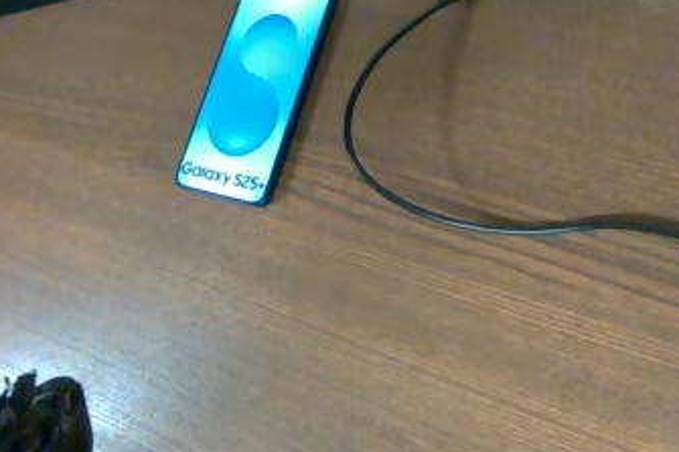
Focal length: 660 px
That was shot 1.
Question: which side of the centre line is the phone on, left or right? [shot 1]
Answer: left

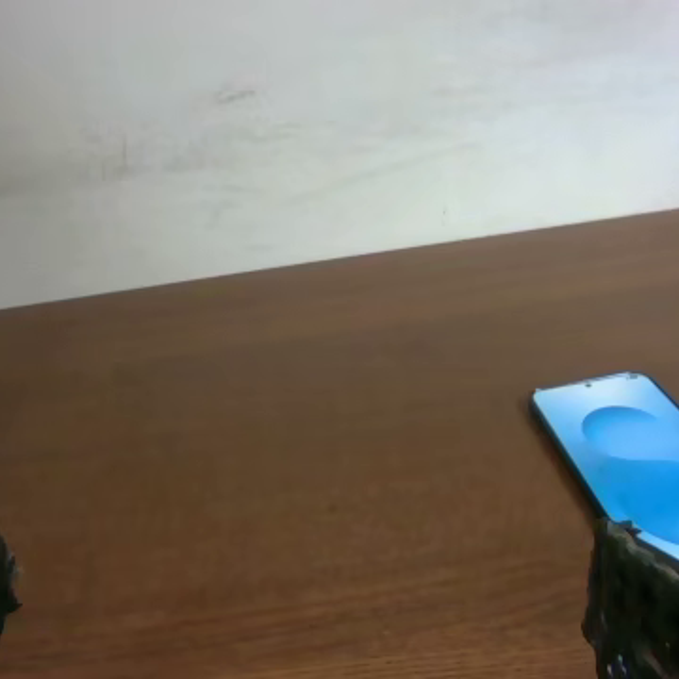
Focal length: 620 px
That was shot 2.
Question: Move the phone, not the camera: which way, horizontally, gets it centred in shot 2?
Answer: left

